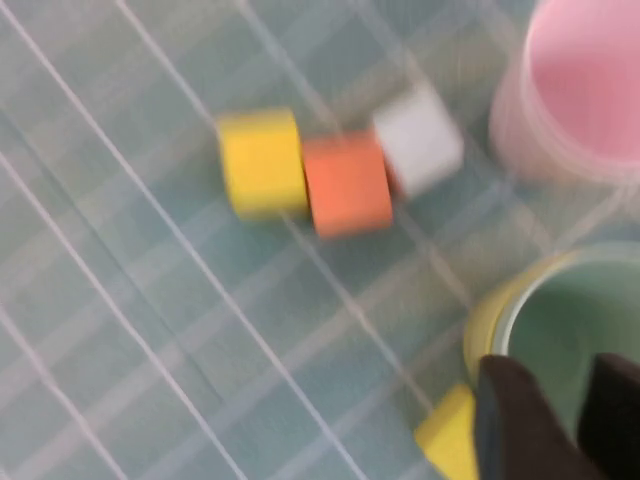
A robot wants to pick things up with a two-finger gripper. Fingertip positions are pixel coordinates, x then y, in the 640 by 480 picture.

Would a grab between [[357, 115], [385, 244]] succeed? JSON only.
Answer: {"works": true}

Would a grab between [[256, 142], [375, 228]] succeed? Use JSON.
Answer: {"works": false, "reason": "too_narrow"}

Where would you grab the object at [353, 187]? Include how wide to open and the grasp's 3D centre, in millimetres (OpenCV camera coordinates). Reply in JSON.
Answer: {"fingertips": [[311, 113], [318, 259]], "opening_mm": 81, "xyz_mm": [-3, -34, 332]}

